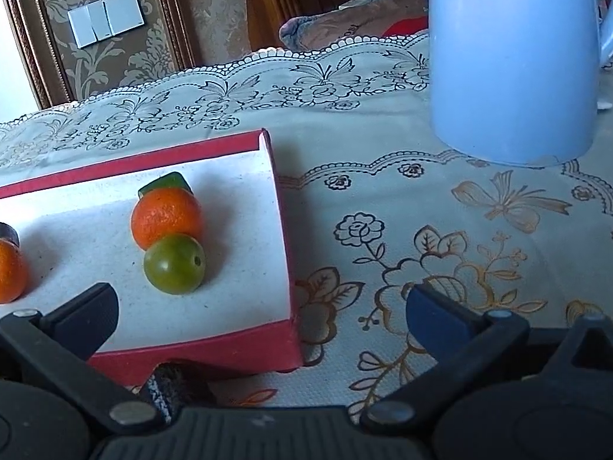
The depth of the tall pale-blue plastic electric kettle at column 518, row 42 is 247mm.
In reality, the green round fruit at column 175, row 262 is 34mm wide.
